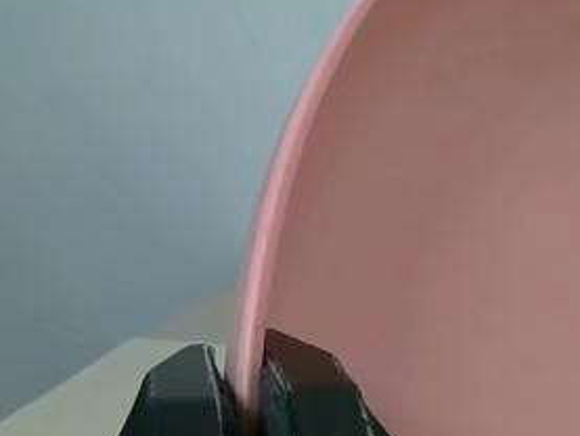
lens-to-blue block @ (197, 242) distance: No blue block in this image.
the pink plate @ (545, 271) camera range: 14.6 centimetres.
3D dist the surface at (442, 122) to the surface at (239, 407): 6.9 centimetres.
depth of the surface at (371, 216): 12.2 centimetres.
